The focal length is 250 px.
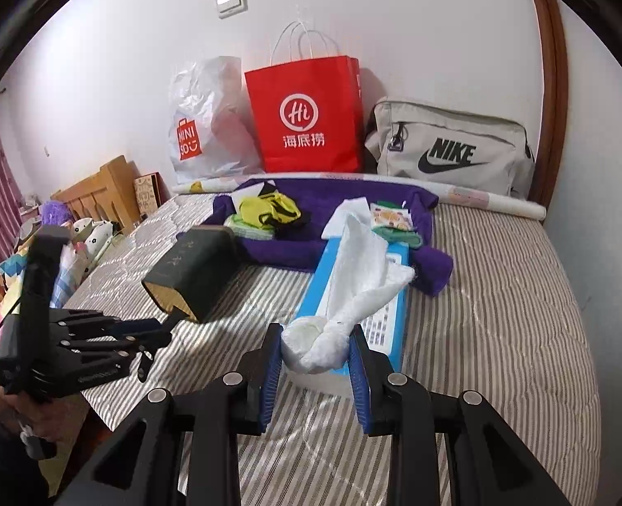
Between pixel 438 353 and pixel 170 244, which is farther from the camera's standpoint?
pixel 170 244

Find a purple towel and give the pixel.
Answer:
[343,197]

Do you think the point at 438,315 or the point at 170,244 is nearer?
the point at 438,315

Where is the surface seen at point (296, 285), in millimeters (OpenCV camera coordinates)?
(-19, 41, 315)

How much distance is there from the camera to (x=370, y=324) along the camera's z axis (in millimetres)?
186

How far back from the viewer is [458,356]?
0.206m

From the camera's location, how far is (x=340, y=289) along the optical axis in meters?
0.134

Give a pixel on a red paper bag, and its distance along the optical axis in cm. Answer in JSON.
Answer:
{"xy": [306, 114], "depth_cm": 47.6}

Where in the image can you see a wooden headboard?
(100, 192)

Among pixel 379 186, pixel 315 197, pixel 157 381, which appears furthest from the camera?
pixel 315 197

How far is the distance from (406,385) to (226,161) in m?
0.600

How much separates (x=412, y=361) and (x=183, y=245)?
0.999 feet

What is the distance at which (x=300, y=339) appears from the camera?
0.111 metres

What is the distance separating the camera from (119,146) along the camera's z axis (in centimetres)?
80.8

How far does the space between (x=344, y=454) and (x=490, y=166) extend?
1.661ft

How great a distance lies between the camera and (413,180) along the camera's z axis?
431 millimetres

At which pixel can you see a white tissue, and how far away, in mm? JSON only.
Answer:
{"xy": [343, 299], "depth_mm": 129}

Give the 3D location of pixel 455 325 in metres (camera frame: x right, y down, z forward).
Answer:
(0.158, 0.077, 0.235)

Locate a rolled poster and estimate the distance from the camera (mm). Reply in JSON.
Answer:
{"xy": [495, 203], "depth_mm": 378}

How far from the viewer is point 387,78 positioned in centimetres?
47.1

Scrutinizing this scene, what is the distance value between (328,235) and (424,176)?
253mm

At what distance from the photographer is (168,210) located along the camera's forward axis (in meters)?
0.566

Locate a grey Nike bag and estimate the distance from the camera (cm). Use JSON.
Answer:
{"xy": [450, 151], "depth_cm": 39.7}
